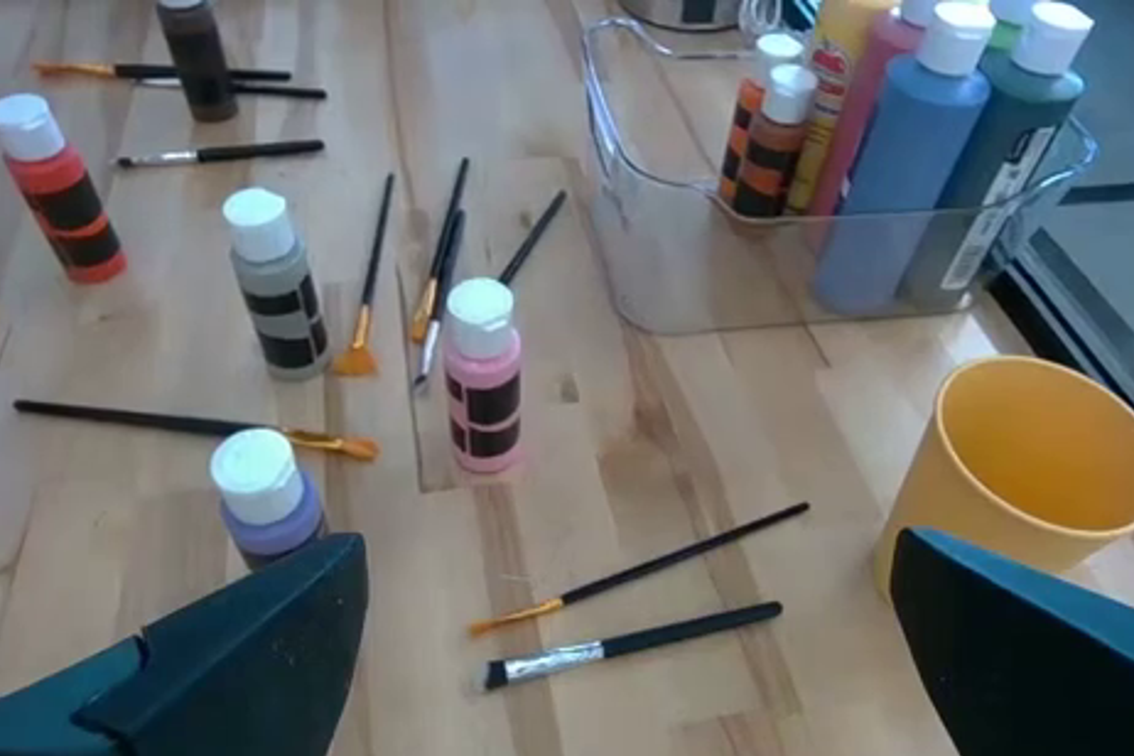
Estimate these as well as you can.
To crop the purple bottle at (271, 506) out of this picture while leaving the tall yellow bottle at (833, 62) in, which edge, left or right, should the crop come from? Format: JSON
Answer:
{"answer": "left"}
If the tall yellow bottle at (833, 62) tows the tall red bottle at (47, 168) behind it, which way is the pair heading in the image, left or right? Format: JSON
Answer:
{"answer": "right"}
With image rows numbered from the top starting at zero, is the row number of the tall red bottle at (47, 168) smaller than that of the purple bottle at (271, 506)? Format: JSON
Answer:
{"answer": "yes"}
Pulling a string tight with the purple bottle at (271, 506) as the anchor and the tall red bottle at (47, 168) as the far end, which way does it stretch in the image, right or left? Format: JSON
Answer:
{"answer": "left"}
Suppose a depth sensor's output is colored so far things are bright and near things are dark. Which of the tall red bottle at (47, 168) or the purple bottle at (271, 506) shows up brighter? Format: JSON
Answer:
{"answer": "the tall red bottle"}
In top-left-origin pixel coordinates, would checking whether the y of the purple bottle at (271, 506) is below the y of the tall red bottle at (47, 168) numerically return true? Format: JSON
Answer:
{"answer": "no"}
